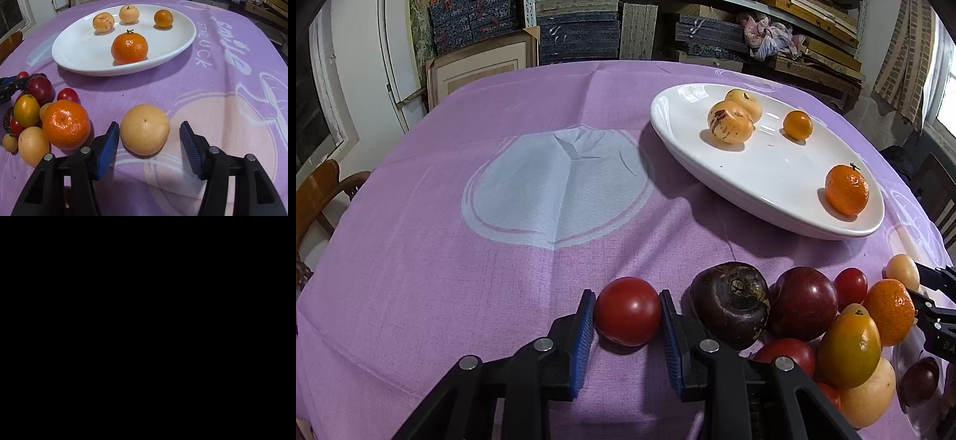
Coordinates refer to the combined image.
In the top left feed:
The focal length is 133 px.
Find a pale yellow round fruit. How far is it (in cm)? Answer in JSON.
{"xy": [145, 129], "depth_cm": 9.8}
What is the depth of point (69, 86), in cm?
16.4
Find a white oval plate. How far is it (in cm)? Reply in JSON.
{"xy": [80, 51], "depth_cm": 20.6}
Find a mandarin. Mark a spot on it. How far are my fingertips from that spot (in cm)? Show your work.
Where the fingertips would meet: pixel (149, 128), depth ~ 12.9 cm
Mandarin: pixel (129, 48), depth ~ 14.7 cm
Ahead = object depth - fingertip depth = 14.7 - 12.9 = 1.8 cm
Right of the fingertips ~ -2.4 cm
Down from the fingertips ~ -8.7 cm
Total distance = sqrt(ahead**2 + right**2 + down**2) = sqrt(1.8**2 + (-2.4)**2 + (-8.7)**2) = 9.2 cm
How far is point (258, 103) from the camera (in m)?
0.139
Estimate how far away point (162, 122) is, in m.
0.104
